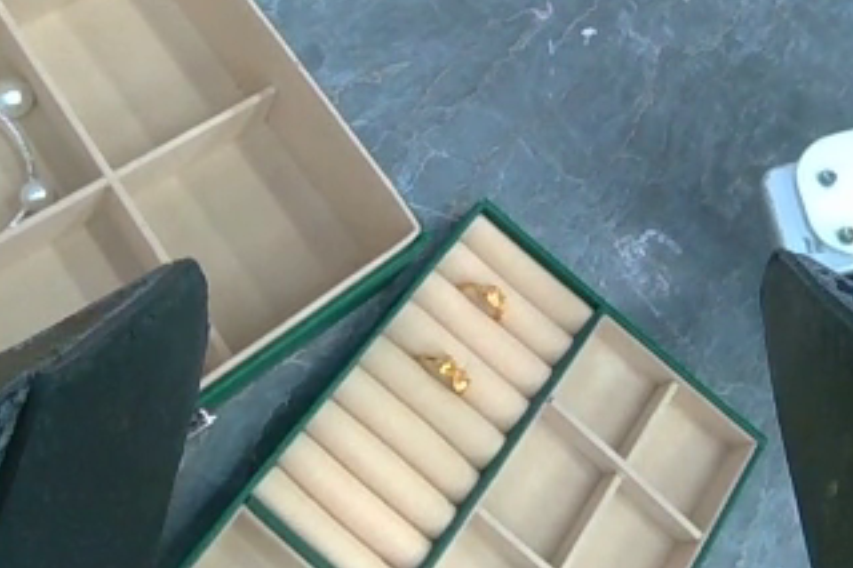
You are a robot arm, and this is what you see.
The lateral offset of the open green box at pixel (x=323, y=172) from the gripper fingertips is 6.3 centimetres to the left.
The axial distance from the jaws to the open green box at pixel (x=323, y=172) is 17.0 centimetres.
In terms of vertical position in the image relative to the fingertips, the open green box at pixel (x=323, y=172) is further up.
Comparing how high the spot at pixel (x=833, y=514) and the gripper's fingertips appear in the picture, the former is lower.
